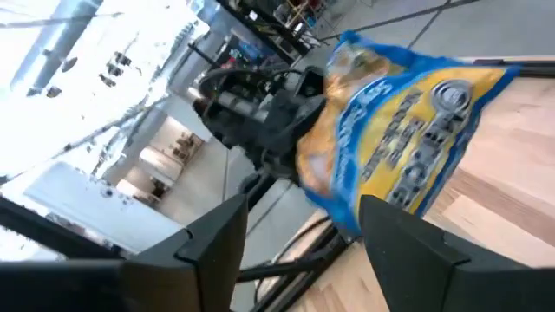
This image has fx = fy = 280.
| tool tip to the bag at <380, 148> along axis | 2.5 in |
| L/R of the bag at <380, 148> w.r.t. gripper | right |
